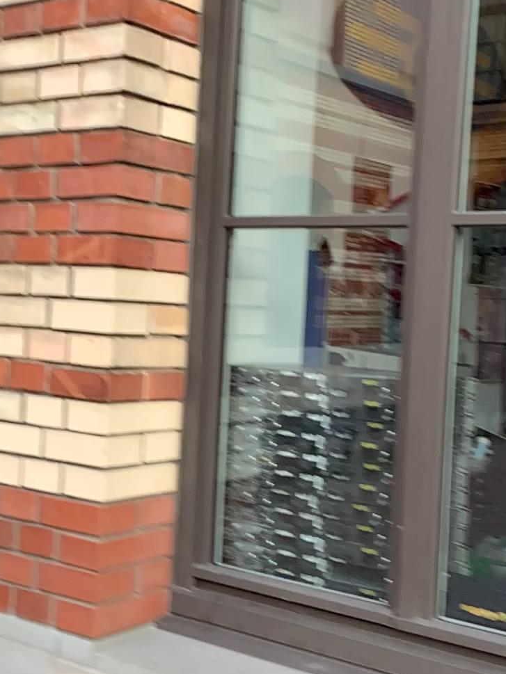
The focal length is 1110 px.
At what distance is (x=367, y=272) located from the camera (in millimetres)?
4047

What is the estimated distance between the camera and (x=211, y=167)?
2367 mm

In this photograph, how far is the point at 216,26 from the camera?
7.78ft

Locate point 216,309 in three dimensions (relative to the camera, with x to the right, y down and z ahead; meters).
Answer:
(-0.08, -0.06, 2.43)

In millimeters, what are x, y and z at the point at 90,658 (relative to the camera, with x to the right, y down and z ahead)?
(-329, 653, 2240)

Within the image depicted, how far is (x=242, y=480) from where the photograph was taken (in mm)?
2467

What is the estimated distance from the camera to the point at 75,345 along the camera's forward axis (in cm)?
236

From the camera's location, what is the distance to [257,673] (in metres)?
2.16

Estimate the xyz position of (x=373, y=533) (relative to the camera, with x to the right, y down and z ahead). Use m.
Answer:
(0.25, 0.42, 2.37)

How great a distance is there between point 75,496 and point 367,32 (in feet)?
7.54

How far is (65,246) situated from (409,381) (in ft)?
2.58

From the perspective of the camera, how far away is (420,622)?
2.11 meters

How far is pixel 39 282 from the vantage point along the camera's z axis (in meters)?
2.40

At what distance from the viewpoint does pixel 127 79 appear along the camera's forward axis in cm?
232
